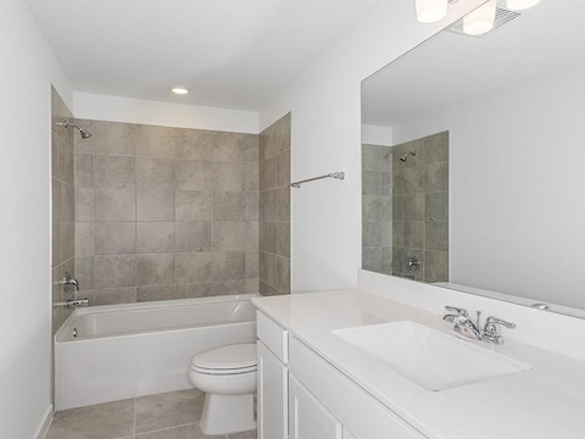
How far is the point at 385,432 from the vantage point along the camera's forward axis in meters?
0.86

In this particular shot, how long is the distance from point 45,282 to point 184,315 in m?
1.28

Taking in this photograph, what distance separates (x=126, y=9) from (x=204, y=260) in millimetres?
2236

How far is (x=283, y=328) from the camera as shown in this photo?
1.47 metres

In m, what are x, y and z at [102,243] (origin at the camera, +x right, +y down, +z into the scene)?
(-1.63, 0.21, 3.32)

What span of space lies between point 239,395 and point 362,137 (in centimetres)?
165

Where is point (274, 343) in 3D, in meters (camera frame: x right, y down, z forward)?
(-0.07, 0.50, 1.55)

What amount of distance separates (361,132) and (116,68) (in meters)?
1.89

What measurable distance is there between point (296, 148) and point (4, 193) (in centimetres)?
185

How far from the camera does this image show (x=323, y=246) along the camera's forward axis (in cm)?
249

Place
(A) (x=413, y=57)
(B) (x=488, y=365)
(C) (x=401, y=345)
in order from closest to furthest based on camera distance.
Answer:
(B) (x=488, y=365), (C) (x=401, y=345), (A) (x=413, y=57)

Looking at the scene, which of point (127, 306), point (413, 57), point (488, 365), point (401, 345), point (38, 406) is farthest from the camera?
point (127, 306)

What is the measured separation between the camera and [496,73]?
133cm

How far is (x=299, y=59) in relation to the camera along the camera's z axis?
2.57 metres

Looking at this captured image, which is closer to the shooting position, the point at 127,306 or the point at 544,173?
the point at 544,173

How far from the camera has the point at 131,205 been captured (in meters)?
3.41

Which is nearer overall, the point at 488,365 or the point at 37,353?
the point at 488,365

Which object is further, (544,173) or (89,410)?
(89,410)

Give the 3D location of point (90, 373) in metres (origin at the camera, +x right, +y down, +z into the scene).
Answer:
(-1.34, 1.03, 2.56)

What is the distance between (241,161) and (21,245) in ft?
7.27

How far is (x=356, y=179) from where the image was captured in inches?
82.2

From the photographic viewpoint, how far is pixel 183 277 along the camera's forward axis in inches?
141

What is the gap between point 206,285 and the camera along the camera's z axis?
3.66m
